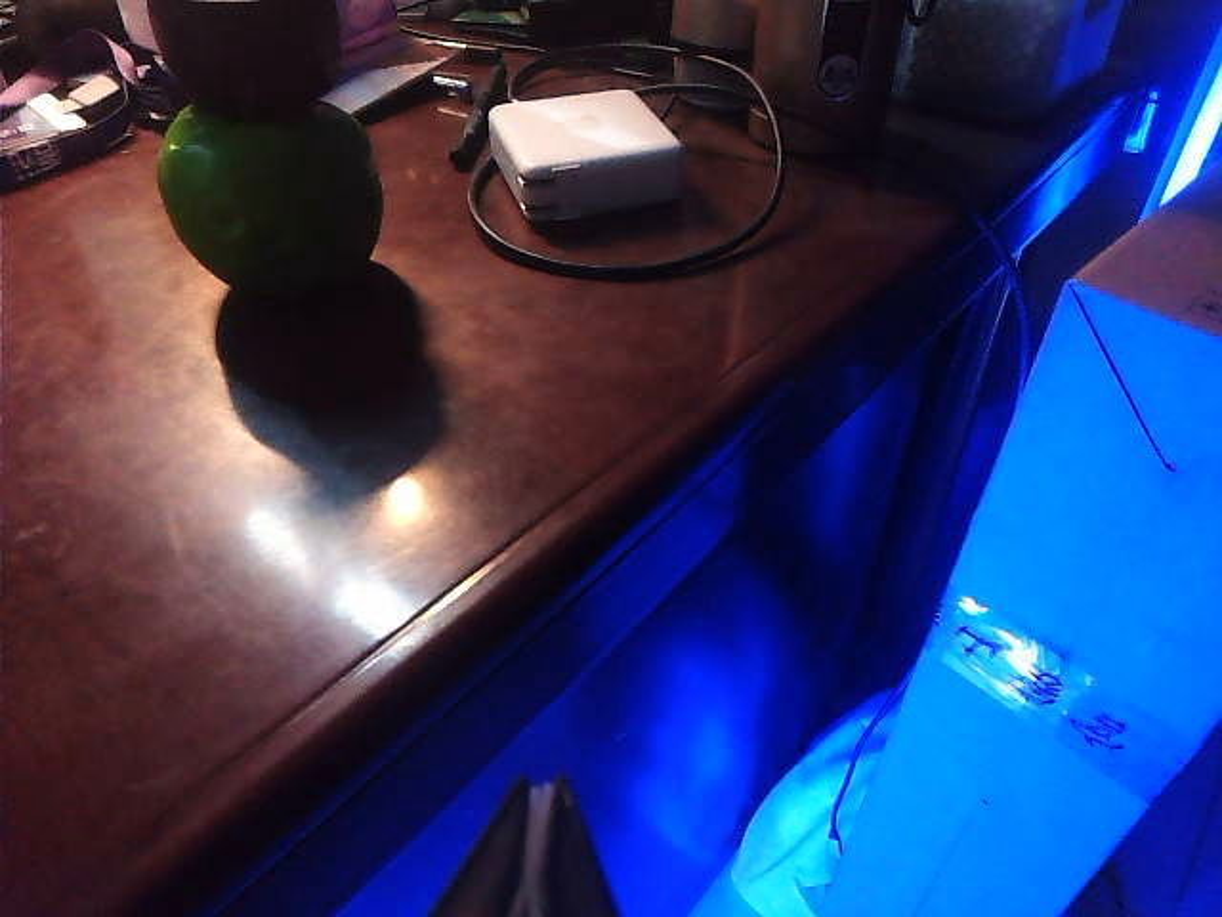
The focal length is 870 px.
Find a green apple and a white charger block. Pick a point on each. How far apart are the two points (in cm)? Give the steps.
Green apple: at (273, 201), depth ~ 31.4 cm
White charger block: at (583, 153), depth ~ 40.0 cm
Difference across the image ~ 11.7 cm
Depth difference = 40.0 - 31.4 = 8.6 cm
Total distance = sqrt(difference across the image**2 + depth difference**2) = sqrt(11.7**2 + 8.6**2) = 14.5 cm
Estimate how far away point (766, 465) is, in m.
0.326
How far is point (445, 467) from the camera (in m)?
0.275
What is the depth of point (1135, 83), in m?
0.579
